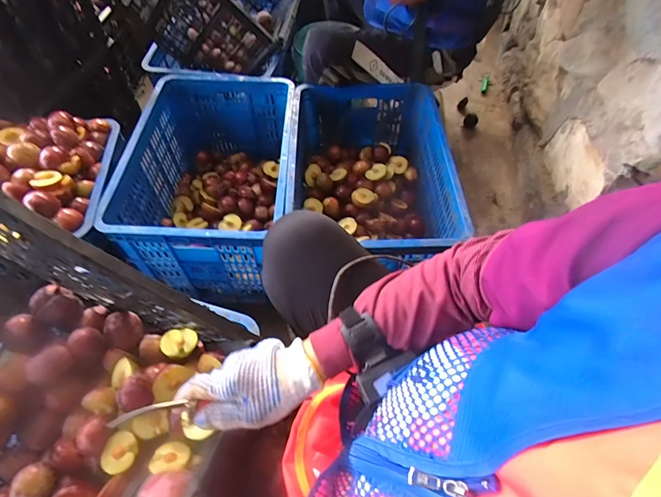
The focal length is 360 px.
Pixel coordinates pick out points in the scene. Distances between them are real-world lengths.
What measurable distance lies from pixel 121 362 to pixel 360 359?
0.376m

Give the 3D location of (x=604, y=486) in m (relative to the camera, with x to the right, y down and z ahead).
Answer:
(0.104, 0.090, 0.136)

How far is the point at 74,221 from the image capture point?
0.683 meters

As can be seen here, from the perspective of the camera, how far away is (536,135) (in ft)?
3.640

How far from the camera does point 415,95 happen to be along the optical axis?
934 mm

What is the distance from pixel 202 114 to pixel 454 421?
3.550 ft

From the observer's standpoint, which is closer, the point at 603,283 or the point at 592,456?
the point at 592,456

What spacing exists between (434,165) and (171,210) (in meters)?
0.722

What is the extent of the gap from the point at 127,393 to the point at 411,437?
1.338 ft

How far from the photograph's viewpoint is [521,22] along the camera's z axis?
1.330 meters

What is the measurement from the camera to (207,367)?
1.787 ft

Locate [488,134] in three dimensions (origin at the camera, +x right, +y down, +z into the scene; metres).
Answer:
(0.582, -0.419, 1.323)

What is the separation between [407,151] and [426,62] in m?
0.250

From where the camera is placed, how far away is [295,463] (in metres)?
0.450

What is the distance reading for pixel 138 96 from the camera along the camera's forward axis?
1.424 m

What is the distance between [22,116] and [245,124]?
543mm

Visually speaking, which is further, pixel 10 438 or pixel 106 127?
pixel 106 127

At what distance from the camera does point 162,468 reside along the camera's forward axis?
460 millimetres

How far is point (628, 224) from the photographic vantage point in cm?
20.6

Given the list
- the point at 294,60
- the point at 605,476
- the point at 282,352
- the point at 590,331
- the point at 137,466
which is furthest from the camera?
the point at 294,60

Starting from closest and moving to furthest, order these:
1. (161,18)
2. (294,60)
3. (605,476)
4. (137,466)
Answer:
1. (605,476)
2. (137,466)
3. (161,18)
4. (294,60)

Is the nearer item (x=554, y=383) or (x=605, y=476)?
(x=605, y=476)

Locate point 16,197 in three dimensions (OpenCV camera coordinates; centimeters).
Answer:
(-58.6, -9.6, 67.0)
